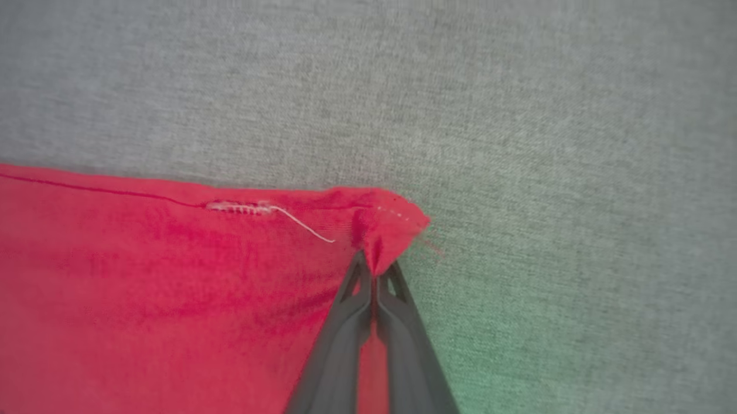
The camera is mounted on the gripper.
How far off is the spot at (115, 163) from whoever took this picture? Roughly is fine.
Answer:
~12 centimetres
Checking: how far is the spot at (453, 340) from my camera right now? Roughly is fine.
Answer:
~11 centimetres
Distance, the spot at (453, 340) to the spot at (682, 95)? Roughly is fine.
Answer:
~14 centimetres
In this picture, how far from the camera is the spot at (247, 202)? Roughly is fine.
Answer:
~11 centimetres
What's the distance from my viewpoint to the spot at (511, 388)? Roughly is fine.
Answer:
~11 centimetres
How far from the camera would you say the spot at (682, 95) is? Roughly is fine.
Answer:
~12 centimetres
